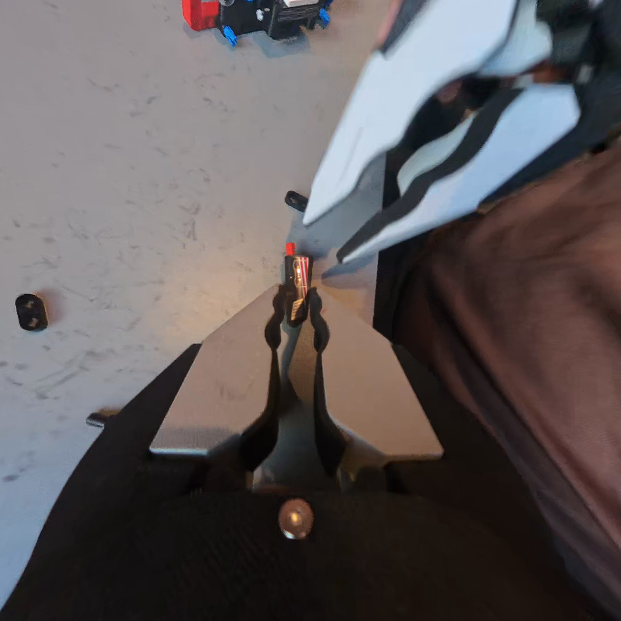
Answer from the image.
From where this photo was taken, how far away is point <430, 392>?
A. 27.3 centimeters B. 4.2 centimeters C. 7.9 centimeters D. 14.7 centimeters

C

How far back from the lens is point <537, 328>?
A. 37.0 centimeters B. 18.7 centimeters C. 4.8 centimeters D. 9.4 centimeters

B

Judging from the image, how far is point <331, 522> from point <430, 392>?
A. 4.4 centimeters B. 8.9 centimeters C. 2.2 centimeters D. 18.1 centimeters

A

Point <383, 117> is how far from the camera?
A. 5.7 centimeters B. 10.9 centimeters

B

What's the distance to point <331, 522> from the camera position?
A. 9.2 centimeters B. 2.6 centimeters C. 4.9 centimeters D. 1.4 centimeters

C

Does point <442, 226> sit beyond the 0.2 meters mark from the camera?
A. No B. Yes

B

